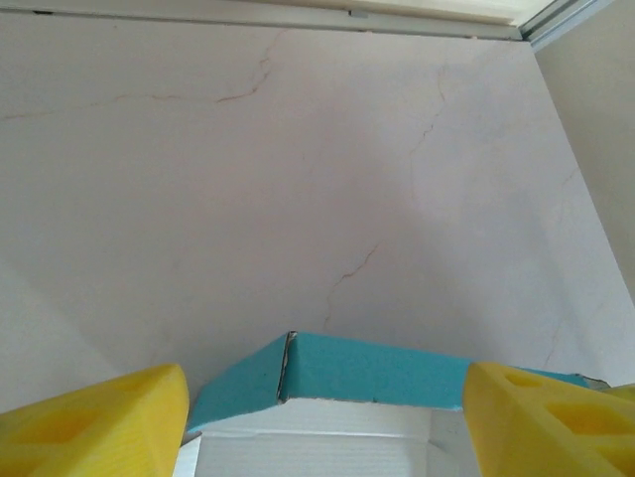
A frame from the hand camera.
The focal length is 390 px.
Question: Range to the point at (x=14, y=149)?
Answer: about 23.0 cm

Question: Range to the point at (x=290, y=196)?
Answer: about 31.5 cm

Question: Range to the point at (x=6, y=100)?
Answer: about 23.4 cm

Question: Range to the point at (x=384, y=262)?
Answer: about 34.6 cm

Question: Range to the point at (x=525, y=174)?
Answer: about 48.9 cm

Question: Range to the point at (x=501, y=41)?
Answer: about 53.9 cm

